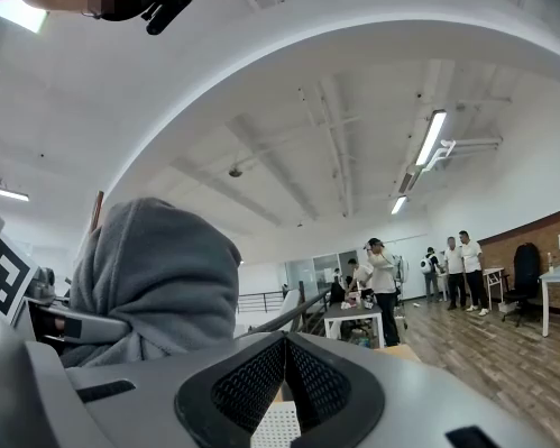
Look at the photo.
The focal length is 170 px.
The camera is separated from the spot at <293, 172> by 3.7 meters.
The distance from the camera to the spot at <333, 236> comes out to 5.7 meters.
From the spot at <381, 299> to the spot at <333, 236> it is 3.8 meters.
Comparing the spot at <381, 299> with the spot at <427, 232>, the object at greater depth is the spot at <427, 232>.
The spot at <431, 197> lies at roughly 4.2 meters from the camera.
